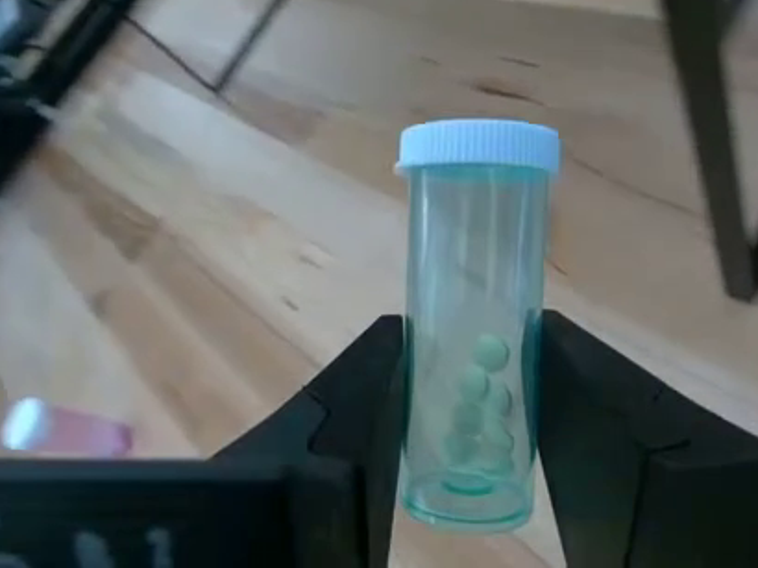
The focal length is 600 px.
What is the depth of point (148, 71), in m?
0.552
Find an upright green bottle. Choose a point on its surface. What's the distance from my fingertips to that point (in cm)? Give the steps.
Where the fingertips would meet: pixel (461, 338), depth ≈ 10.9 cm
Upright green bottle: pixel (477, 319), depth ≈ 9.4 cm
Forward = object depth − fingertip depth = 9.4 − 10.9 = -1.5 cm
Right of the fingertips ≈ 0.1 cm
Down from the fingertips ≈ -0.6 cm
Straight-line distance = √(forward² + right² + down²) = √((-1.5)² + 0.1² + (-0.6)²) = 1.6 cm
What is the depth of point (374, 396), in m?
0.076
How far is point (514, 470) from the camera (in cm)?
9.3
